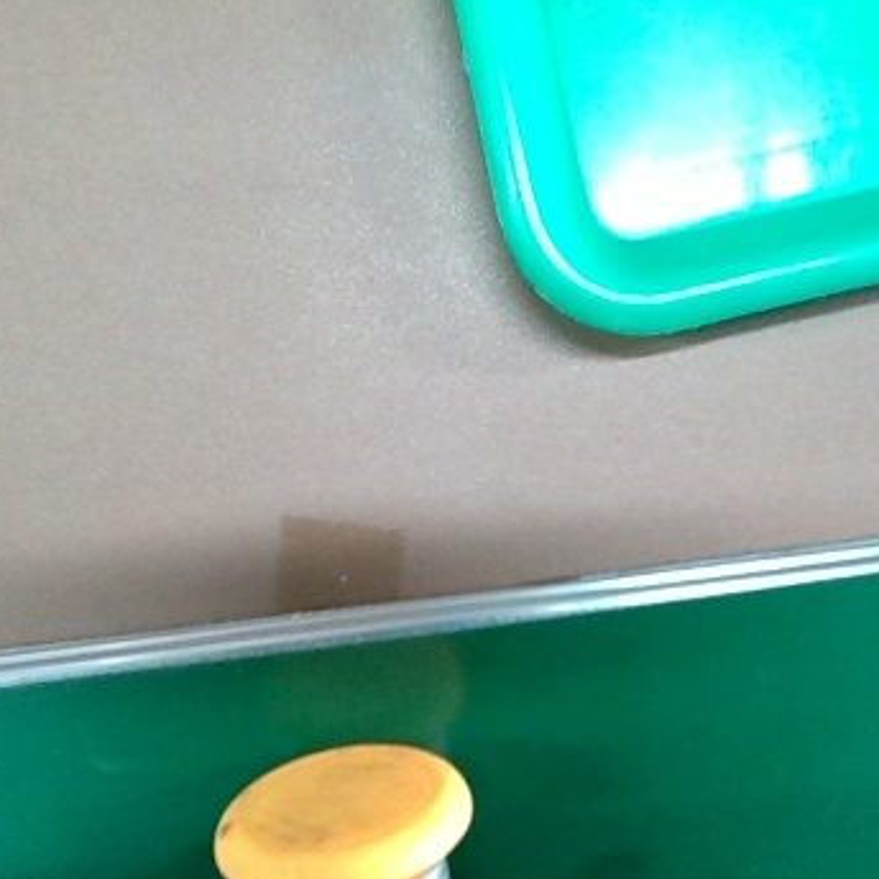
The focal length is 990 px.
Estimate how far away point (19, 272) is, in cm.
22.2
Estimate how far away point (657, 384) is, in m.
0.230
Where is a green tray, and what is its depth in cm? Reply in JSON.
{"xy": [726, 136], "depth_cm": 22.0}
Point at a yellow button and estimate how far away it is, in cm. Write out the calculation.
Pixel: (338, 826)
Edges: (222, 871), (467, 790)
Apparent size = √((467 - 222)² + (871 - 790)²) = 258 px
Actual size ≈ 3.7 cm
Distance = focal length × actual size / apparent size = 990 × 3.7 / 258 = 14.2 cm
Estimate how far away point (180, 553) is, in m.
0.234
